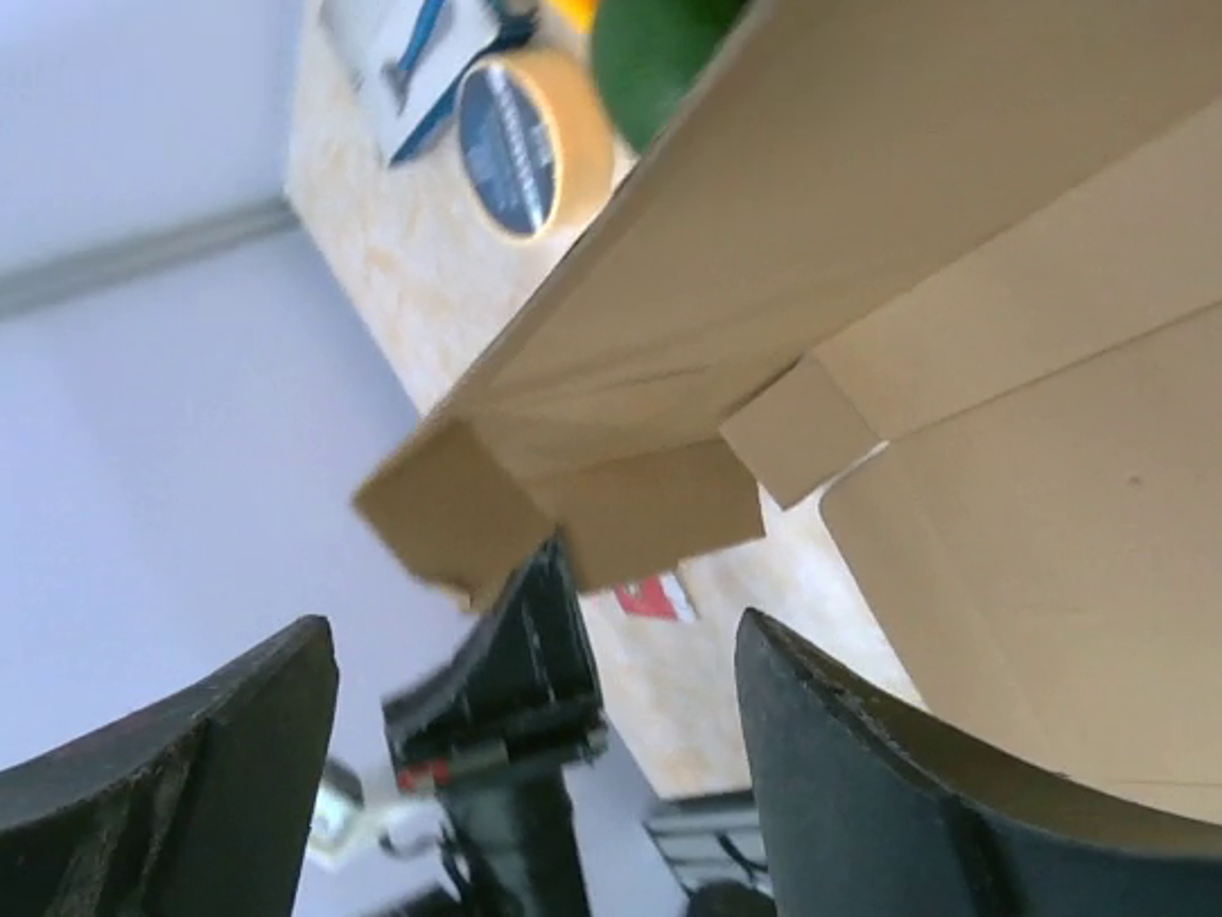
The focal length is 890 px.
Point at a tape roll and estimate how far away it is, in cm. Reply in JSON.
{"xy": [538, 143], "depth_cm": 47.7}
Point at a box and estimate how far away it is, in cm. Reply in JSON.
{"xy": [893, 357], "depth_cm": 40.1}
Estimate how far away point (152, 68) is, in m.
0.690
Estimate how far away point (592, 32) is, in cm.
31.4
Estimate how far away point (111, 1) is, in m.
0.619
